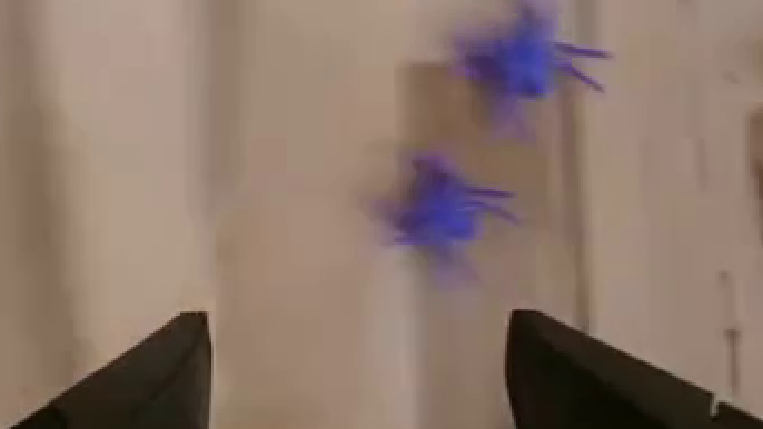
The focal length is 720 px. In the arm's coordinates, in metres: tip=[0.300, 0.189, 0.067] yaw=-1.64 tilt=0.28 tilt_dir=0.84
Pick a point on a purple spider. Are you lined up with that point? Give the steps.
Purple spider: pixel (443, 207)
Where the gripper would land: (407, 240)
Error right in the picture ≈ 0.008 m
Error up in the picture ≈ 0.009 m
Picture right, in the arm's axes = (cos(yaw), sin(yaw)) = (cos(-1.64), sin(-1.64)) = (-0.069, -0.998)
Picture up, in the arm's axes = (-sin(yaw), cos(yaw)) = (0.998, -0.069)
Move = error right × picture right + error up × picture up = 0.008 × (-0.069, -0.998) + 0.009 × (0.998, -0.069) = (0.008, -0.009) m
Target = tip + move = (0.300, 0.189) + (0.008, -0.009) = (0.308, 0.180) m
Length of the move = √(0.008² + (-0.009)²) = 0.012 m
Lined up (within 0.02 m)? 0.012 < 0.02, so yes
